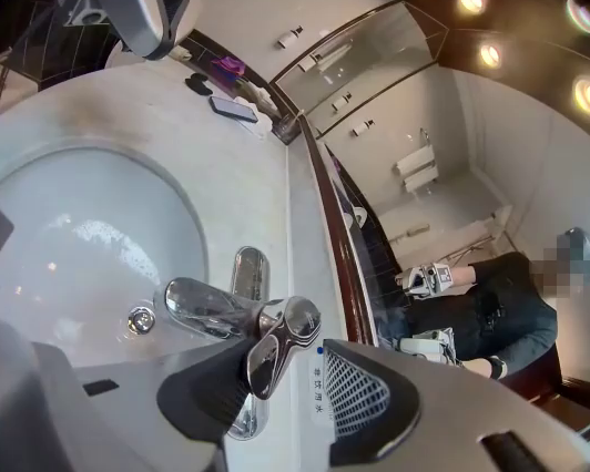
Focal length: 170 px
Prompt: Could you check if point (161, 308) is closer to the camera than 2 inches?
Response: No.

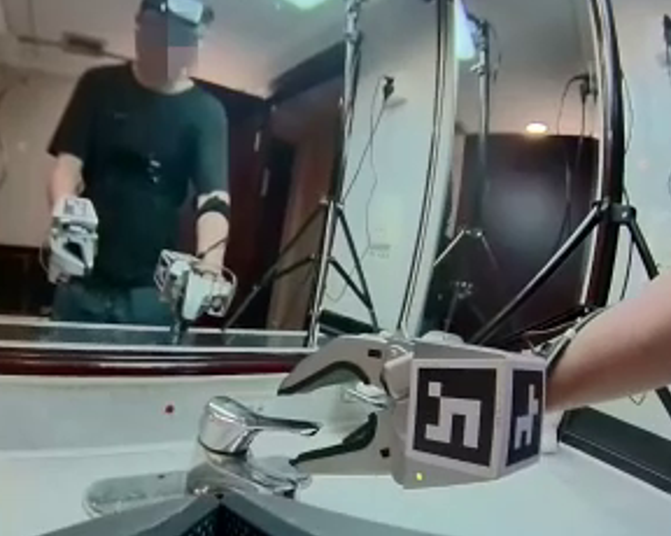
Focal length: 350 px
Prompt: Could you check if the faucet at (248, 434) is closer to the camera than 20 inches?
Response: Yes.

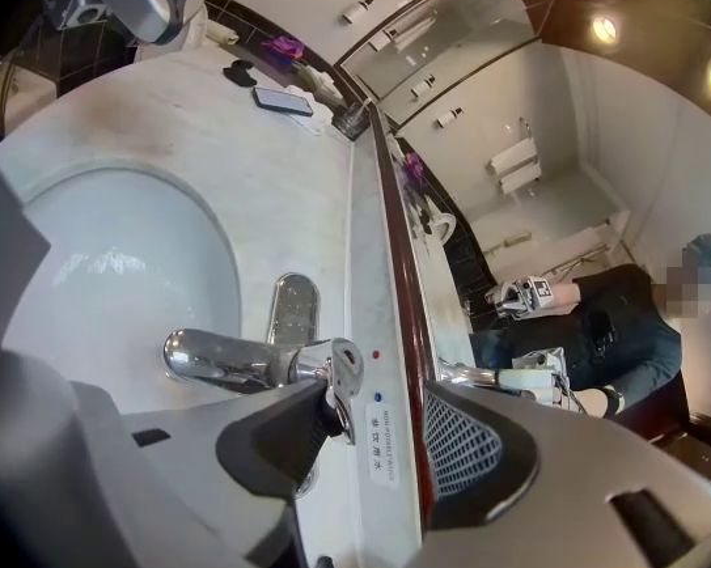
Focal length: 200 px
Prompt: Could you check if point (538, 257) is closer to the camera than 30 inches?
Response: No.

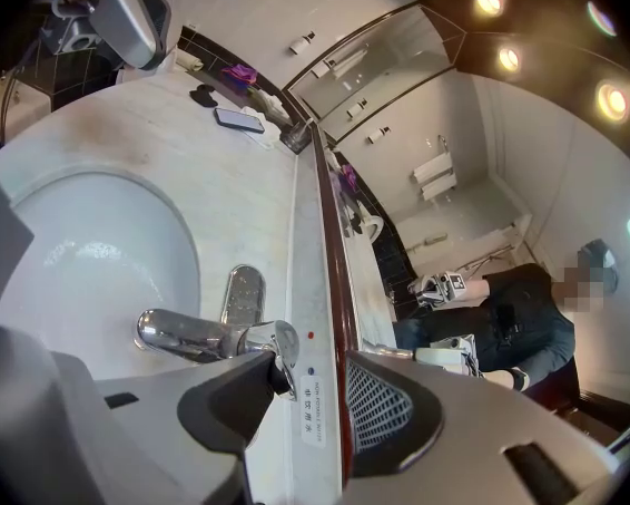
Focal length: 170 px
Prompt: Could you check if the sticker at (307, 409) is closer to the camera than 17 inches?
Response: Yes.

